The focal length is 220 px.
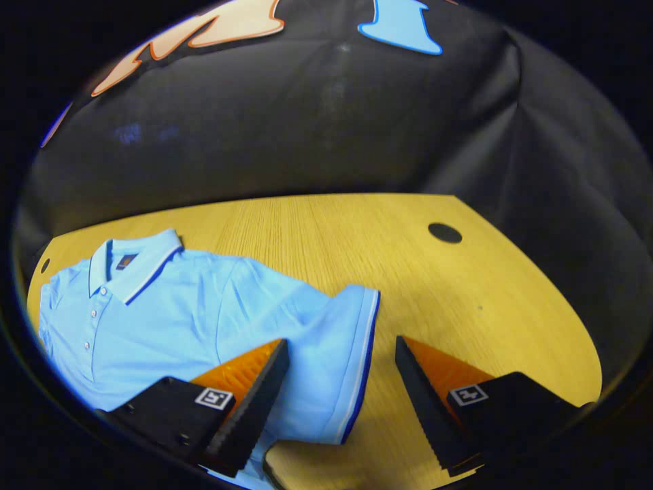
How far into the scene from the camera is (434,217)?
0.321 m

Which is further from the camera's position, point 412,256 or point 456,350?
point 412,256

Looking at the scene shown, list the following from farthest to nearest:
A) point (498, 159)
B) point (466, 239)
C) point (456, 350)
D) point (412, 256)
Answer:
point (498, 159) → point (466, 239) → point (412, 256) → point (456, 350)

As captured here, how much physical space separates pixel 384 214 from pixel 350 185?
10.4cm

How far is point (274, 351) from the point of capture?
4.63 inches

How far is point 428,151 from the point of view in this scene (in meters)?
0.359

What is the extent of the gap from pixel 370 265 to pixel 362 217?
4.15 inches

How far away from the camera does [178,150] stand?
0.242m

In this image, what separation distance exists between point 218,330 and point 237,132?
287 mm

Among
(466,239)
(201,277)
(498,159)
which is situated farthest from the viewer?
(498,159)

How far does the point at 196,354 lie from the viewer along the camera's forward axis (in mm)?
127

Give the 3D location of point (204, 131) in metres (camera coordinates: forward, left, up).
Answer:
(0.238, 0.182, 0.187)

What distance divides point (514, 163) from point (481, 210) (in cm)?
20.5

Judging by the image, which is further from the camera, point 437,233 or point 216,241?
point 437,233

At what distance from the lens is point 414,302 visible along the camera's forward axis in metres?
0.185

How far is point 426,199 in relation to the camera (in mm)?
377

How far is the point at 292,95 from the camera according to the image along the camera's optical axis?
23.5 centimetres

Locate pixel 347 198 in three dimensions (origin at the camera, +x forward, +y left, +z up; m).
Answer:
(0.353, -0.034, 0.088)

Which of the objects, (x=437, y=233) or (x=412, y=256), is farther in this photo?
(x=437, y=233)

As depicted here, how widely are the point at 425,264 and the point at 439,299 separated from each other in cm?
5.6

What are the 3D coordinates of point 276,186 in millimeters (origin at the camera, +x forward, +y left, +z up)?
(344, 84, 110)

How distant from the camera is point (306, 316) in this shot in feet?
0.557

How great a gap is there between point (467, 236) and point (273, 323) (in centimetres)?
29.9
